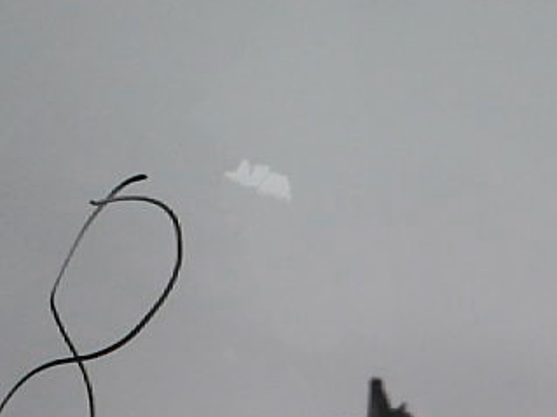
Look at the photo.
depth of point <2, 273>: 51.1 cm.
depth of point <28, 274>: 50.3 cm.
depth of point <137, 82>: 49.1 cm.
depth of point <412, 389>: 39.0 cm.
